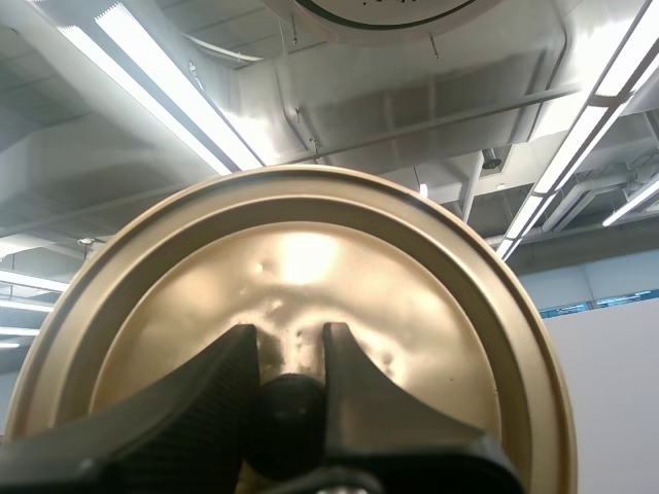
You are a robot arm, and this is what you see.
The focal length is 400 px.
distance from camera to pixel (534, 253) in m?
4.81 m
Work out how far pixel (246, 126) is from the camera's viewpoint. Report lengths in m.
2.11 m
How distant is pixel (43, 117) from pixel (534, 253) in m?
5.08 m
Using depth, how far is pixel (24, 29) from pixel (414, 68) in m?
1.56 m
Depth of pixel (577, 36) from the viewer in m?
1.71 m
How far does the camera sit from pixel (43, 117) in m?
3.05 m
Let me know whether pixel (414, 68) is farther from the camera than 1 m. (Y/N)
Y
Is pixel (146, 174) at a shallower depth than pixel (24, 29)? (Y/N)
N
